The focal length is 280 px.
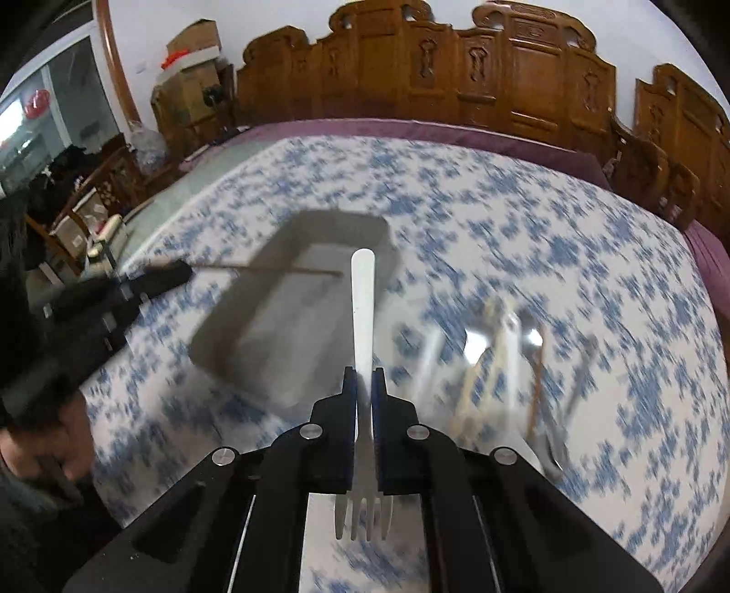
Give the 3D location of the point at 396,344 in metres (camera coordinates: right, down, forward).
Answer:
(0.029, 0.032, 0.245)

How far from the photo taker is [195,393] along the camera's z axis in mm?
236

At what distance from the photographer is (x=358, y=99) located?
108.8 cm

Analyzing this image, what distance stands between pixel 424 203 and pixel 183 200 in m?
0.582

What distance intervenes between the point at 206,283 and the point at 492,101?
1.183 m

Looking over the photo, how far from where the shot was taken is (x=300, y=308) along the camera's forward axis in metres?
0.282

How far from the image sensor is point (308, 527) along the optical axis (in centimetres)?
15.6

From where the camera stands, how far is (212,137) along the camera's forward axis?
1.370 m

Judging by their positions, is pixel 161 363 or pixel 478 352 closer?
pixel 478 352

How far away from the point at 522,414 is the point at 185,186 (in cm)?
88.0

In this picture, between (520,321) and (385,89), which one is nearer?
(520,321)

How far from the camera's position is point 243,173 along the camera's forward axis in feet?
1.864

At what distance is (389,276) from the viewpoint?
29.6 cm

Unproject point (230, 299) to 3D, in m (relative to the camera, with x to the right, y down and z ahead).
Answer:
(-0.127, -0.008, 0.248)

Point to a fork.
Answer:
[364,319]

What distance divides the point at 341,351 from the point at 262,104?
182.4 centimetres

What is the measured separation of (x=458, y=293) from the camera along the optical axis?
270 millimetres
